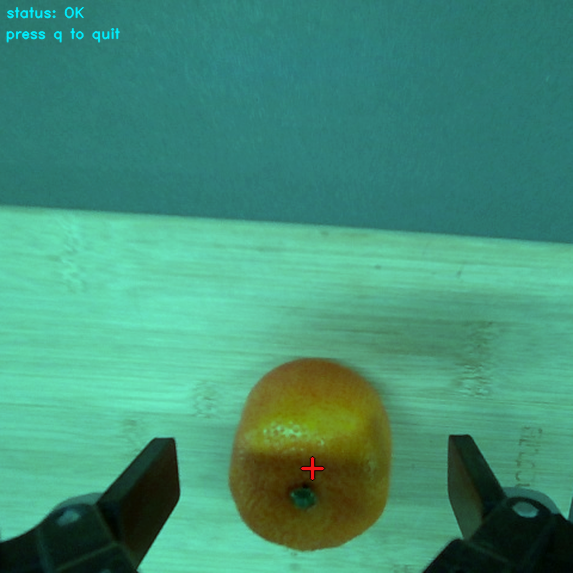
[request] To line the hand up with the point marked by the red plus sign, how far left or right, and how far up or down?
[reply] The offset is 0.001m left and 0.001m down.
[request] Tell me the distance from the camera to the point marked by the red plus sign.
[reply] Depth: 0.164m.
